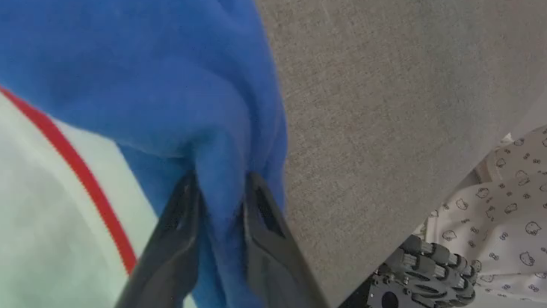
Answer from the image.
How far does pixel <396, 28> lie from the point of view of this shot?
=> About 0.198 m.
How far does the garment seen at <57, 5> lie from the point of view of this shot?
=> About 0.098 m.
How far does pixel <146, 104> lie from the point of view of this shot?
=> About 0.101 m.
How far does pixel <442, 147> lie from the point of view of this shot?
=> About 0.213 m.
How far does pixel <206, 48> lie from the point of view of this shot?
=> About 0.112 m.
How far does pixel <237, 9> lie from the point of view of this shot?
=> About 0.116 m.
